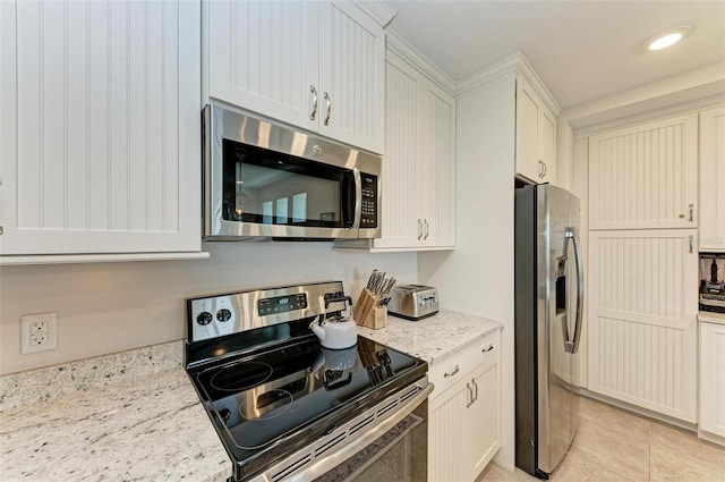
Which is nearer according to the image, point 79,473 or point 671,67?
point 79,473

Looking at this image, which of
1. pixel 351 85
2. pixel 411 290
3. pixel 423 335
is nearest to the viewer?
pixel 351 85

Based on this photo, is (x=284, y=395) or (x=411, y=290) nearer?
(x=284, y=395)

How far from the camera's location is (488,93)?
1840 mm

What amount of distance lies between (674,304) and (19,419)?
11.7 ft

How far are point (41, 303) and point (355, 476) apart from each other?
110cm

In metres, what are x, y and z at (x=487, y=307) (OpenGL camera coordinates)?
(0.79, -0.42, -1.84)

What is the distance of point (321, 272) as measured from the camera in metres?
1.61

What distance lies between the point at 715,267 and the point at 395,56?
2766 millimetres

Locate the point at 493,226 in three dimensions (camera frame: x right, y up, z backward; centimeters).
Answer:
(82, 9, -183)

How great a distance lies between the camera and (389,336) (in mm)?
1495

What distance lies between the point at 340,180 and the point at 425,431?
3.59 feet

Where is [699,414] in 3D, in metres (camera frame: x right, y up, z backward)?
(2.36, -1.21, -2.04)

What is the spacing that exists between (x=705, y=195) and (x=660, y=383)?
1424 mm

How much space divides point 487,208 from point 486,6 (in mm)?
1037

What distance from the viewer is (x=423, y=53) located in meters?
1.70

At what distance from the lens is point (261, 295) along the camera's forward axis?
4.23 feet

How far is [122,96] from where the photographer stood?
759 mm

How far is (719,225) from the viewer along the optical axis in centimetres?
202

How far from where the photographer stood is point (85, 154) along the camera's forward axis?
0.71m

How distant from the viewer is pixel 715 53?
170cm

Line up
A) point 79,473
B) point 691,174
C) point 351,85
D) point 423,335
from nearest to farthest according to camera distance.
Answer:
point 79,473 → point 351,85 → point 423,335 → point 691,174

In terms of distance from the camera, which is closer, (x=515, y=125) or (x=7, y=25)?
(x=7, y=25)
